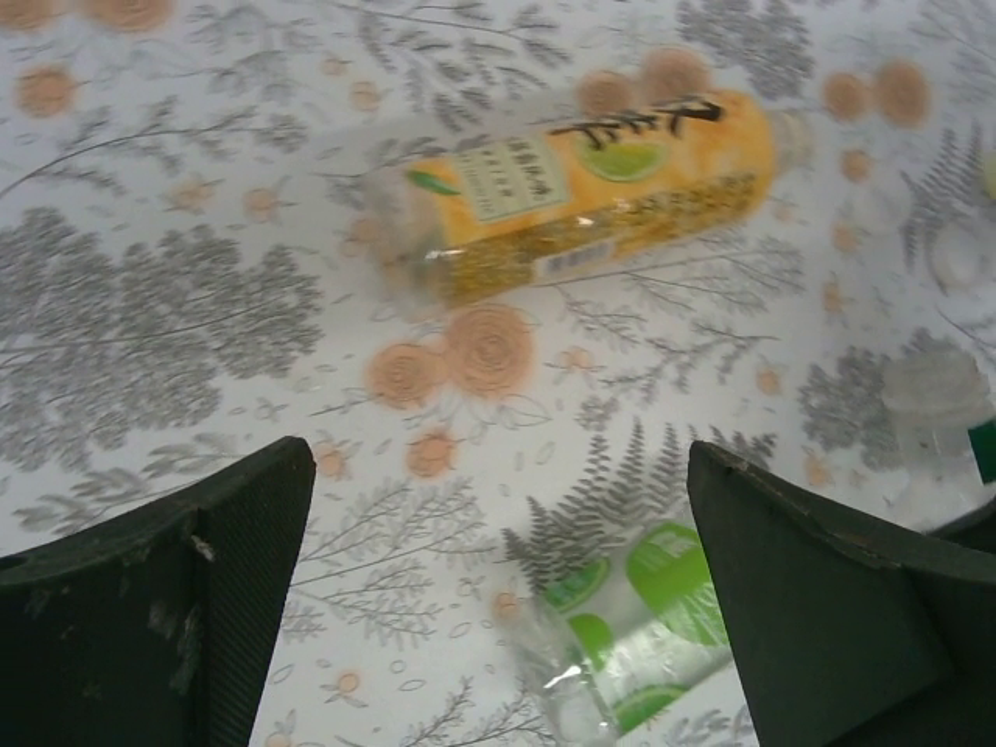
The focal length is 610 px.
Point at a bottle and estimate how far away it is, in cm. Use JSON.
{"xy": [509, 213], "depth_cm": 23.0}
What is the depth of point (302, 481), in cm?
14.0
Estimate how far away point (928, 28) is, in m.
0.36
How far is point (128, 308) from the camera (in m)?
0.26
